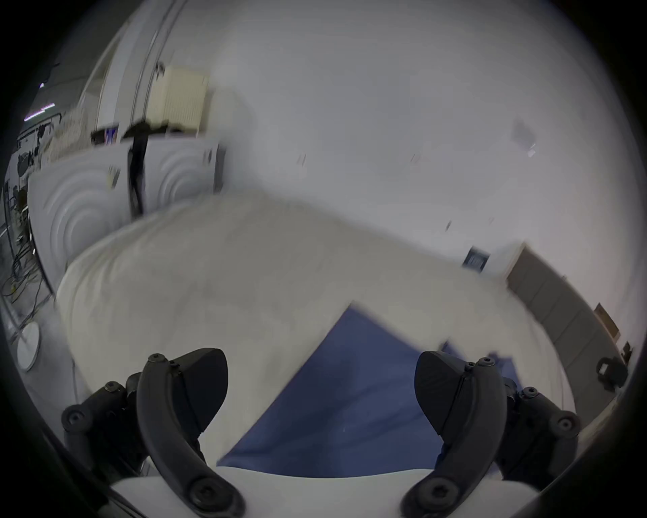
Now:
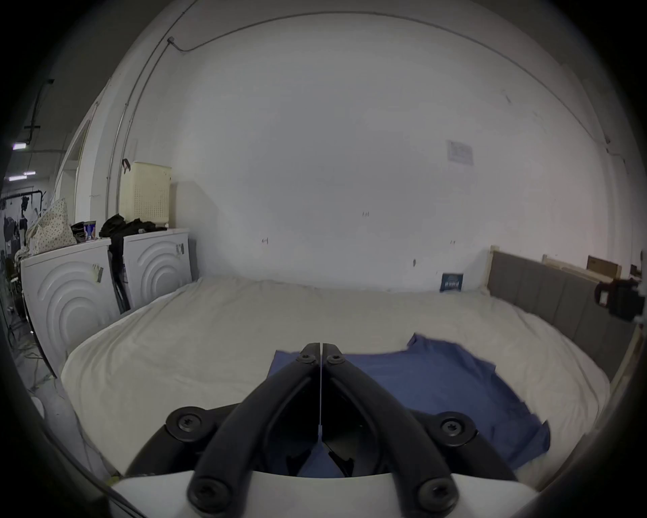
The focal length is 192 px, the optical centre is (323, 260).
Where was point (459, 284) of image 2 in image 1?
[482, 265]
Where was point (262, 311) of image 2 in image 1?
[285, 231]
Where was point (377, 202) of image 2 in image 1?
[429, 153]
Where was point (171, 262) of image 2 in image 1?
[195, 169]
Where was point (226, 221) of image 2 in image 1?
[262, 134]
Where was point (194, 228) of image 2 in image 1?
[226, 138]
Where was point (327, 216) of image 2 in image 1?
[373, 151]
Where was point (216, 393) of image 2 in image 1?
[223, 312]
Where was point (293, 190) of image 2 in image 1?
[343, 115]
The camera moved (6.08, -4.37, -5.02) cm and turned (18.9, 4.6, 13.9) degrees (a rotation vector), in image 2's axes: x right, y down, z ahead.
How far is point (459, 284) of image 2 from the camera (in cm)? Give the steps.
Match in image 1: (482, 265)
Lens distortion: too large to triangulate
Estimated depth ≈ 112.8 cm
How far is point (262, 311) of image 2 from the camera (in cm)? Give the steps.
Match in image 1: (285, 231)
Lens distortion: small
Without the rotation = (285, 231) rotated by (-18.9, -4.6, -13.9) degrees = (270, 307)
Disparity in x = 270 - 262 = 8 px, too small to triangulate
Estimated depth ≈ 77.9 cm
